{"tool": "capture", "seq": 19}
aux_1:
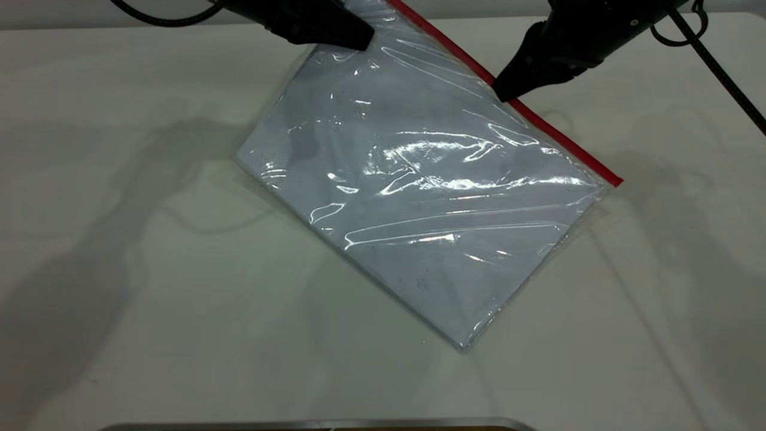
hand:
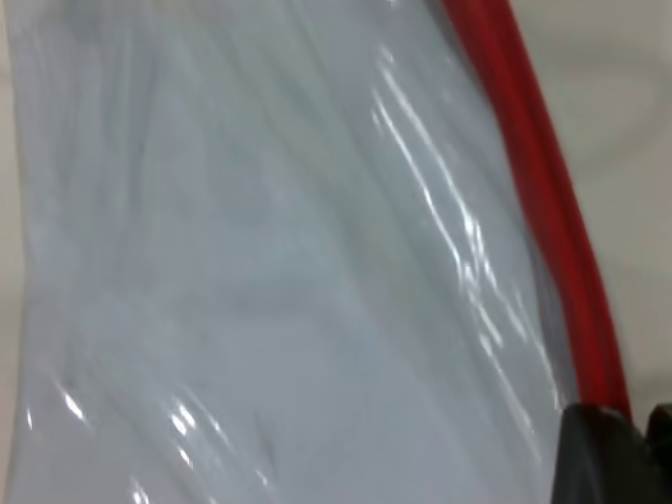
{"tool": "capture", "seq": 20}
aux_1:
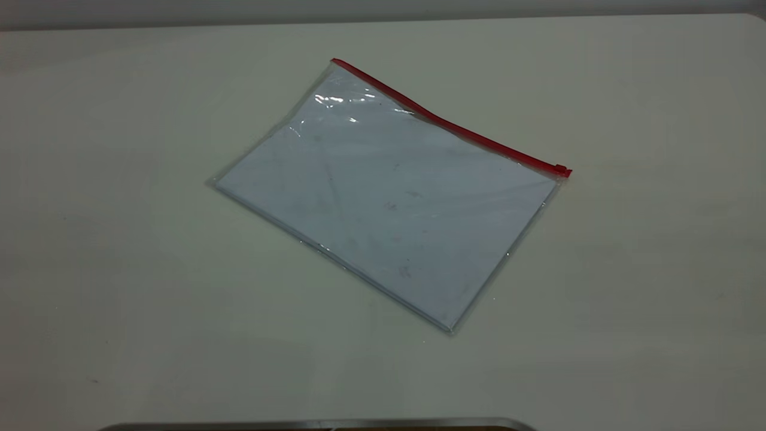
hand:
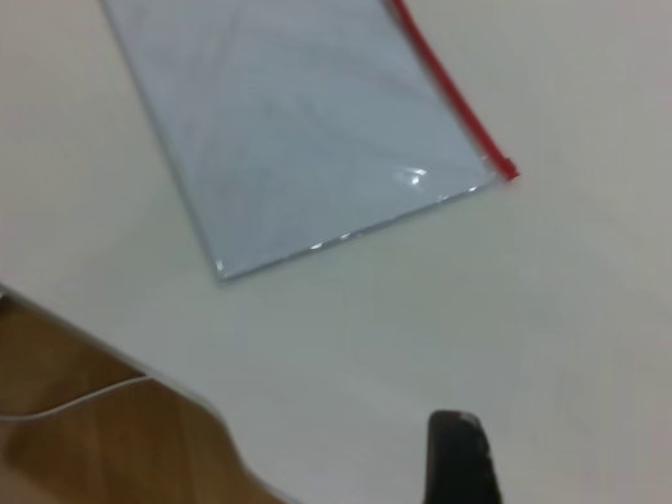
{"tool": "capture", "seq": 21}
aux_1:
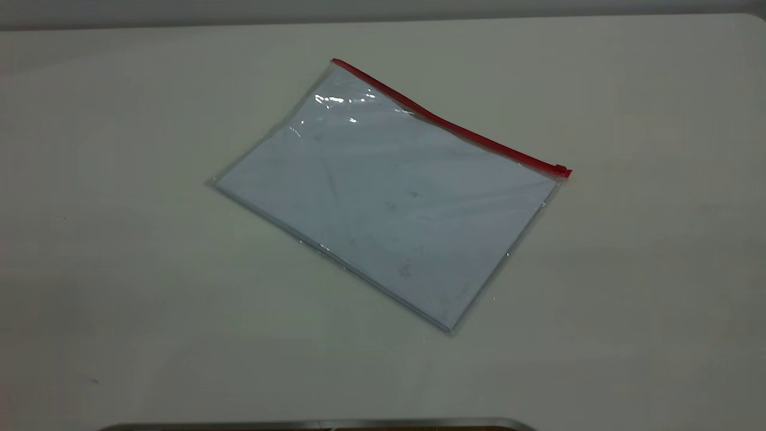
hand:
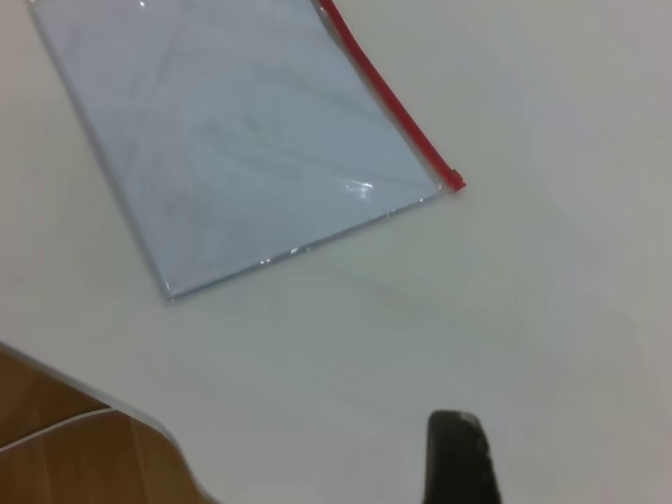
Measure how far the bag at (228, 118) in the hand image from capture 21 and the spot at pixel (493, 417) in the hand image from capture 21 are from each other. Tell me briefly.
They're about 12.0 inches apart.
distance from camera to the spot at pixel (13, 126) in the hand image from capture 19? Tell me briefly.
Close to 11.6 inches.
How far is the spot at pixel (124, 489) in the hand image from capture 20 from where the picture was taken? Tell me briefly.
Approximately 50.3 inches.
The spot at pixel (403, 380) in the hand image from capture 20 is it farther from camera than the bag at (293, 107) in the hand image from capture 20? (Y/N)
N
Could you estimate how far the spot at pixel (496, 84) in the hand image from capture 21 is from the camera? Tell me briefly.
25.9 inches.
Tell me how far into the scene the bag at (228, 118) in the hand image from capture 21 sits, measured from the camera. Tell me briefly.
24.2 inches, roughly.
